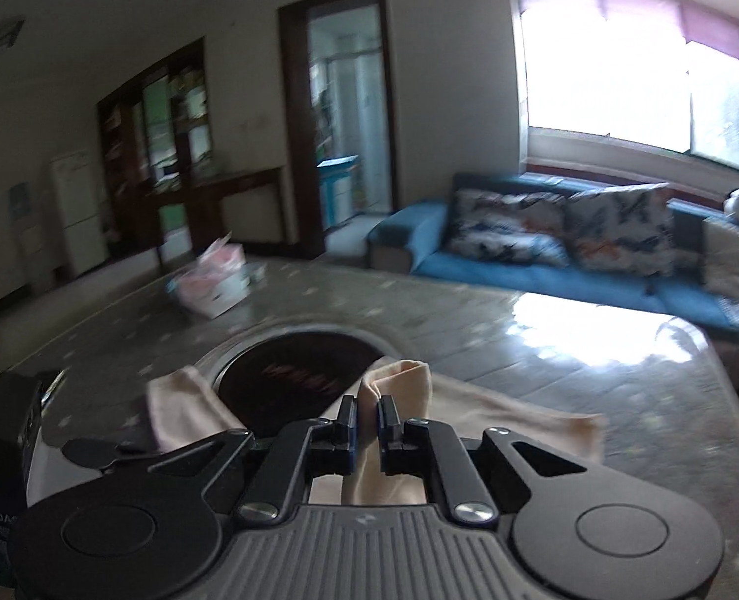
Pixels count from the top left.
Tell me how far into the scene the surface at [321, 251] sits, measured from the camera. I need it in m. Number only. 3.02
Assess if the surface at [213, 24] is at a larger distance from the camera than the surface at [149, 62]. no
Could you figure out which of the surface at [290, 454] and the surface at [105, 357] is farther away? surface at [105, 357]
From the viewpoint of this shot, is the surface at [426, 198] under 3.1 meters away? yes
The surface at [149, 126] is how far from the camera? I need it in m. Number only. 3.64
